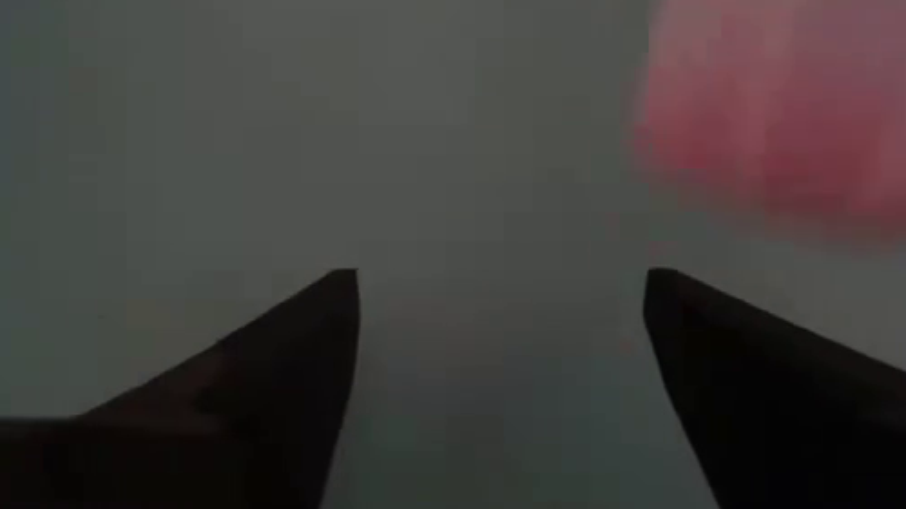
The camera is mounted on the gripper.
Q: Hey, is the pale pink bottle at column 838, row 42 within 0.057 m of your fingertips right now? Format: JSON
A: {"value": false}
